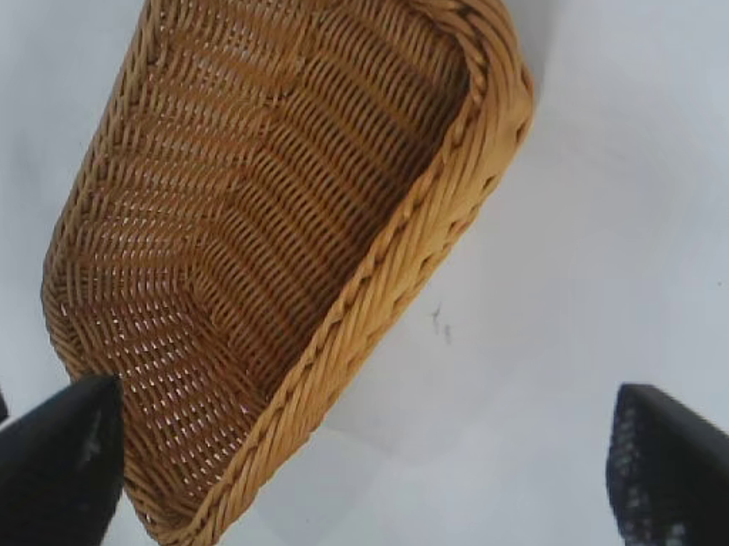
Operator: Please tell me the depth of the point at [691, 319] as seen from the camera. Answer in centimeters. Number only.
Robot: 26.4
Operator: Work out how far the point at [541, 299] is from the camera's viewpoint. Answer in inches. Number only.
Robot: 11.8
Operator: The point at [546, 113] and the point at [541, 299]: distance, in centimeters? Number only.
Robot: 7.6
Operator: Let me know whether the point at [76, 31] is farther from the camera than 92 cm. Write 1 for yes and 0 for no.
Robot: 0
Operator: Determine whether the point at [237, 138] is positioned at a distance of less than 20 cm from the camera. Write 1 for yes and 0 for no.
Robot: 0
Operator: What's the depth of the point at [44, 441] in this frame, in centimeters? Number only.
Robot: 9.5
